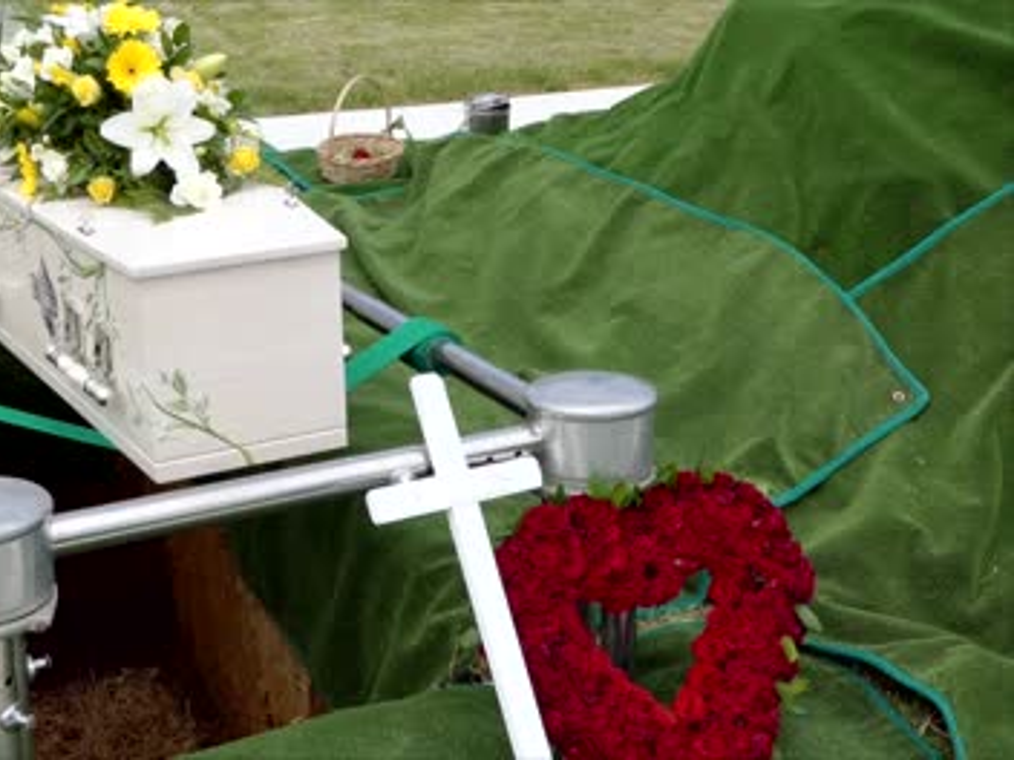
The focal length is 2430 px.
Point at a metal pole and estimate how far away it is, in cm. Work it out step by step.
Pixel: (263, 490)
Endpoints: (50, 536), (540, 439)
Size in pixels = sqrt((540 - 50)**2 + (536 - 439)**2) = 500 px
Real size ~ 77.5 cm
Depth = focal length * real size / size in pixels = 2430 * 77.5 / 500 = 376.6 cm
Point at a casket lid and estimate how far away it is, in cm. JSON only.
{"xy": [136, 231], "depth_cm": 435.7}
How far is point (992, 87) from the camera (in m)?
5.327
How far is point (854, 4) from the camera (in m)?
5.609
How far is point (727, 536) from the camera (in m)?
3.701
